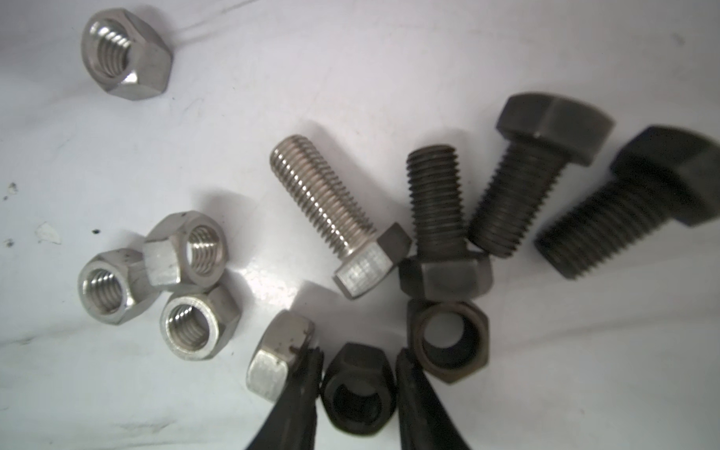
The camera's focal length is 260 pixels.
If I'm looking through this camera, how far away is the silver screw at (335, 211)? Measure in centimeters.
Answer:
Approximately 7.9 centimeters.
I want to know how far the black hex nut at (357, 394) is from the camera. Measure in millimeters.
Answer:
Approximately 97 millimeters.
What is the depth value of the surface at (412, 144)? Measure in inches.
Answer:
Approximately 3.5 inches.
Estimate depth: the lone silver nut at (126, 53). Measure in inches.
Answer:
Approximately 3.5 inches.
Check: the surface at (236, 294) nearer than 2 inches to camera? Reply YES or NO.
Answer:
NO.
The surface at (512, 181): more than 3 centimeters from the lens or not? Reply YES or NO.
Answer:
YES.
